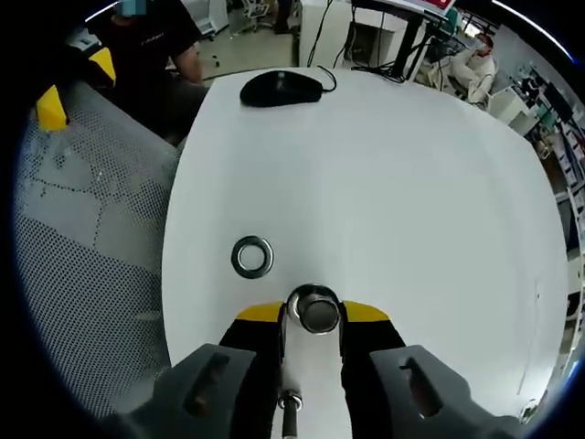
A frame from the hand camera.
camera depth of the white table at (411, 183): 0.19 metres.
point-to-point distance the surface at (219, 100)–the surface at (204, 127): 0.06 metres.
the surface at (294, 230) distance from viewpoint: 0.17 metres.
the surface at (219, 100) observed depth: 0.23 metres.
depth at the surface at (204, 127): 0.21 metres.
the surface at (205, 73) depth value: 1.60 metres.
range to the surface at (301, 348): 0.13 metres.
